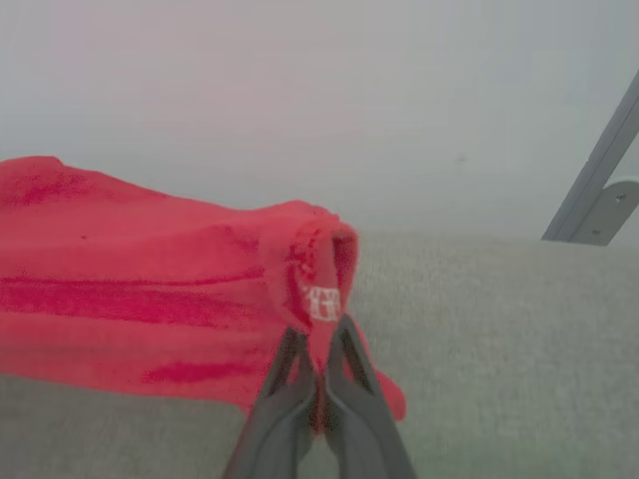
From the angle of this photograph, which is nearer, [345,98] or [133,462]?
[133,462]

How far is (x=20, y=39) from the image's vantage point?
321mm

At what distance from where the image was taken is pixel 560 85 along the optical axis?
0.336 metres

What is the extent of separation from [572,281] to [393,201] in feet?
0.700

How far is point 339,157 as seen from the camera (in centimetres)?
39.7

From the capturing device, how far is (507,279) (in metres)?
0.239

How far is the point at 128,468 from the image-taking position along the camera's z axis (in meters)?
0.169

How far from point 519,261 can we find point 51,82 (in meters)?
0.378

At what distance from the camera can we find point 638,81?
1.083ft

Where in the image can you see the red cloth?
[12, 286]

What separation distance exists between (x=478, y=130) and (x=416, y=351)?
23.6cm

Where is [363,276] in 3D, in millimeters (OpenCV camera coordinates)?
(24, 20, 237)

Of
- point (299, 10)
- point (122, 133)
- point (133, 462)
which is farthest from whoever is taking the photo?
point (122, 133)

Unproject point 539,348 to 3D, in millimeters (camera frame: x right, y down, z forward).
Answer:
(108, 53, 211)

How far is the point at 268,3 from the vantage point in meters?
0.299

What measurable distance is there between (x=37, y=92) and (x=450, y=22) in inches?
13.15

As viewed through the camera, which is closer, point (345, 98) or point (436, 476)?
point (436, 476)

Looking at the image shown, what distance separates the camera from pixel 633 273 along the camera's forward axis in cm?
24.7

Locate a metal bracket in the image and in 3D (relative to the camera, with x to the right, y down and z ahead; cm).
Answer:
(611,200), at (28.2, -3.8, 41.9)
